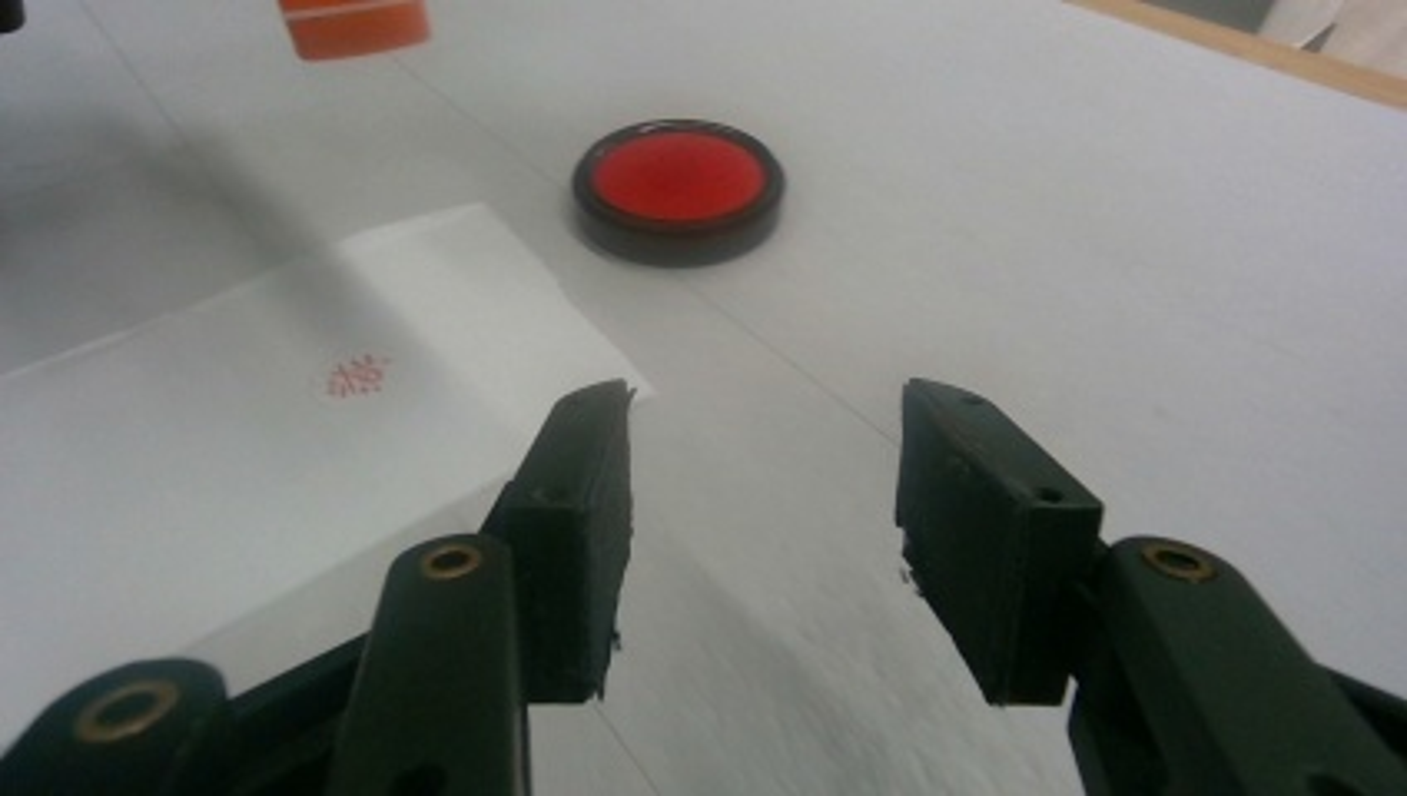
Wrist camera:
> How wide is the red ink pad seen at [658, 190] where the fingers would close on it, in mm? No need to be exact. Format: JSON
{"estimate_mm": 64}
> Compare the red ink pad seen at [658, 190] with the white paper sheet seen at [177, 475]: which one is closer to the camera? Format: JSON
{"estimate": "white paper sheet"}
